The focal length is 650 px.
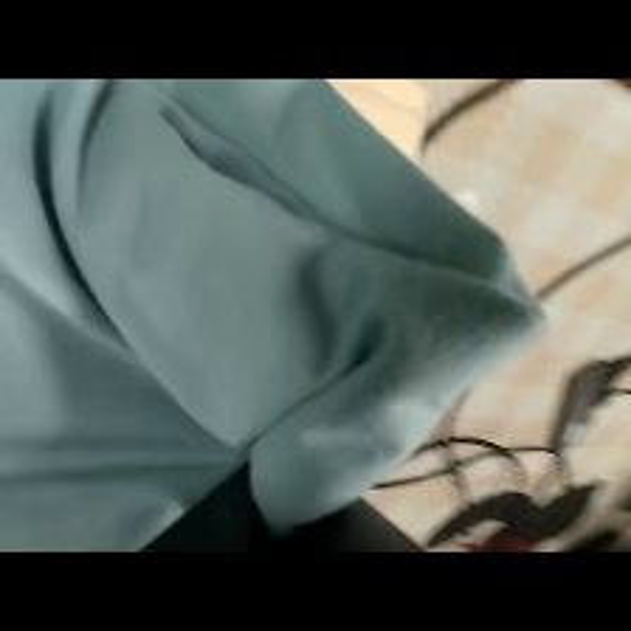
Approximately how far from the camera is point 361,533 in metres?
0.139

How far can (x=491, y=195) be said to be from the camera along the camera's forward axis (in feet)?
1.346
